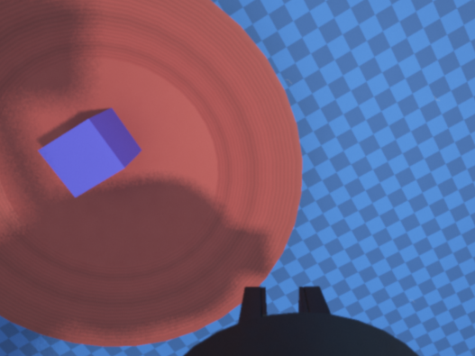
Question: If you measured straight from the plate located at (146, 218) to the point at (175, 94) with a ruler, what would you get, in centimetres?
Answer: That's roughly 7.4 cm.

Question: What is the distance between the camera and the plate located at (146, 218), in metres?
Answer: About 0.221 m from the camera.

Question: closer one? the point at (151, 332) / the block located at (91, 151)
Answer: Closer: the block located at (91, 151)

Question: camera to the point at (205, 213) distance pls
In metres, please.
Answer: Approximately 0.219 m.

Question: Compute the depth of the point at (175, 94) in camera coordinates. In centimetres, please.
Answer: The point at (175, 94) sits about 19.6 cm away.

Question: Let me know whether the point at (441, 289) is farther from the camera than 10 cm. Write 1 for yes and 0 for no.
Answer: 1

